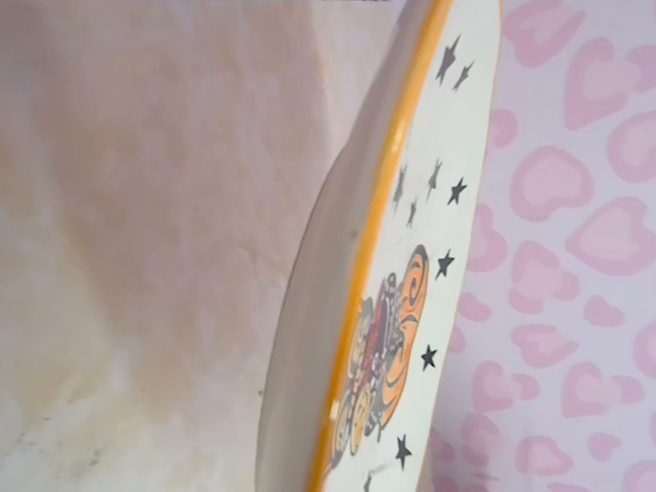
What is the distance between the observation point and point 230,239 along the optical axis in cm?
28.5

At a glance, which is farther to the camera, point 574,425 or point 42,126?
point 574,425

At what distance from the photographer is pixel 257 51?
311 mm

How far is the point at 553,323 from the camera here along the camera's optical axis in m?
0.576

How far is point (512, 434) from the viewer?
634 millimetres

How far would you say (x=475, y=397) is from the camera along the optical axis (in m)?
0.639

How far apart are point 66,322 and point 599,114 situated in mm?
486

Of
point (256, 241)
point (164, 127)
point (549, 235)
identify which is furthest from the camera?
point (549, 235)

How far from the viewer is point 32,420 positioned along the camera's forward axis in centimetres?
17.4

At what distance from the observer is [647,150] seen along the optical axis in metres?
0.500

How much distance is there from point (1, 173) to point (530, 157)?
1.587ft

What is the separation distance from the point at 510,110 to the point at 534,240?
12.6 centimetres

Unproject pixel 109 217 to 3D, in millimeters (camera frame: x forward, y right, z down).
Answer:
(209, -95, -11)

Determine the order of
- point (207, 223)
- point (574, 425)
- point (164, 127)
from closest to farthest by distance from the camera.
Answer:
point (164, 127) → point (207, 223) → point (574, 425)

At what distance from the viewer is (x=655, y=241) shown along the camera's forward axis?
20.42 inches

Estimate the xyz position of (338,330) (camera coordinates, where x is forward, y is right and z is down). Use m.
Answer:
(0.073, 0.001, 0.012)

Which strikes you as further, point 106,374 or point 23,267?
point 106,374

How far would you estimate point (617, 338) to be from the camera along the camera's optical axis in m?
0.557

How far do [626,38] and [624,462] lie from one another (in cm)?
41.2

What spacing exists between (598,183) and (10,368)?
518 mm

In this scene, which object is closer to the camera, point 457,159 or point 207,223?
point 457,159

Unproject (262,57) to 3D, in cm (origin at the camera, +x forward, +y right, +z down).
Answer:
(31.5, -4.2, -10.5)

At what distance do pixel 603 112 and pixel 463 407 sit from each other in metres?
0.344
